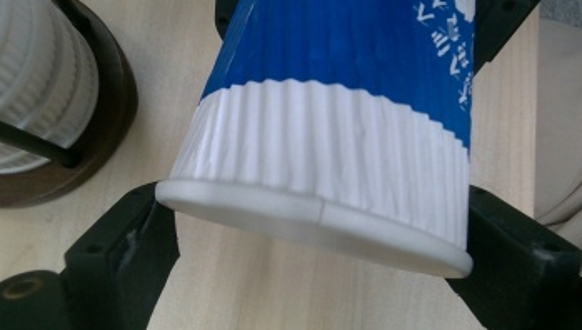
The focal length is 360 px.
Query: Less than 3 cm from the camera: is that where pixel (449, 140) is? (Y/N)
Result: N
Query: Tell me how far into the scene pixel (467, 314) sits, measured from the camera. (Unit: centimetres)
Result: Pixel (467, 314) sits about 17.3 cm away.
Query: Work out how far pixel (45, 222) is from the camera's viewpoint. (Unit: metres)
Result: 0.157 m, roughly.
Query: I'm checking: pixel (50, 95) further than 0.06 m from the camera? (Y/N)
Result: Y
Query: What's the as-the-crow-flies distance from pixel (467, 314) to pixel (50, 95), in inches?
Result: 7.9 in
